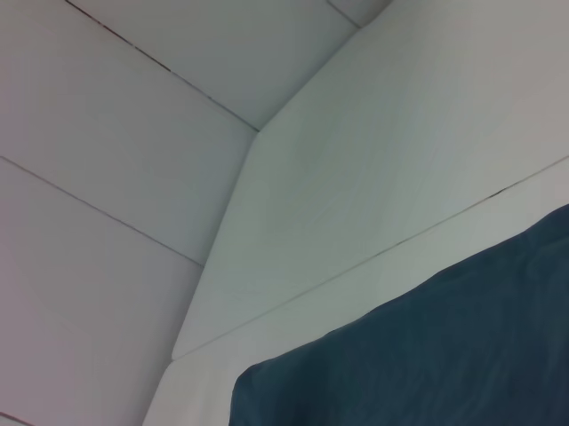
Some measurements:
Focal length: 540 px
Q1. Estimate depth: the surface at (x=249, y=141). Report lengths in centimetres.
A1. 129.1

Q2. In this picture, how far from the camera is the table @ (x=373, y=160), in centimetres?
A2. 68.0

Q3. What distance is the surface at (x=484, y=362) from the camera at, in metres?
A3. 0.359

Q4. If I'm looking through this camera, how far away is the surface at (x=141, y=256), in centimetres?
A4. 103.0

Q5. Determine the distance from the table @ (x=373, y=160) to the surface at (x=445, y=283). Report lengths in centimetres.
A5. 27.6

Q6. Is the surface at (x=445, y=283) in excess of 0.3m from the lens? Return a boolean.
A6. true

